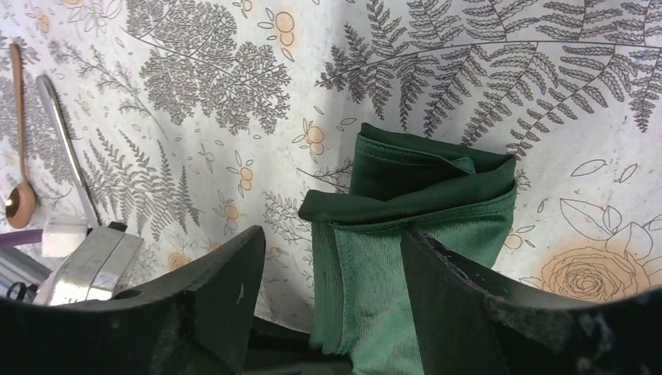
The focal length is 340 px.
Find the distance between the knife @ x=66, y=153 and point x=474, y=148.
about 13 inches
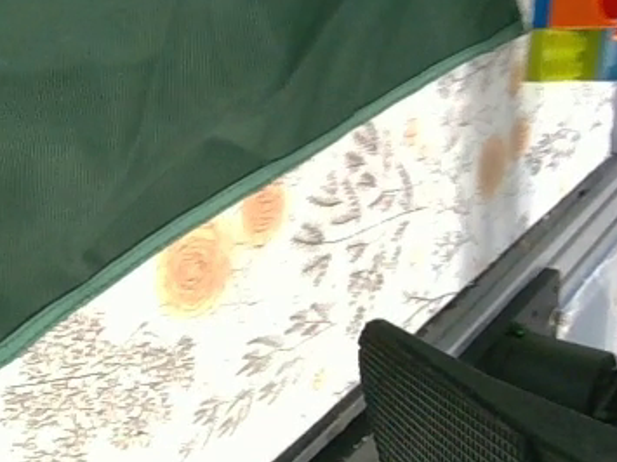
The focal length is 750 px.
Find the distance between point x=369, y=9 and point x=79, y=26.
about 6 inches
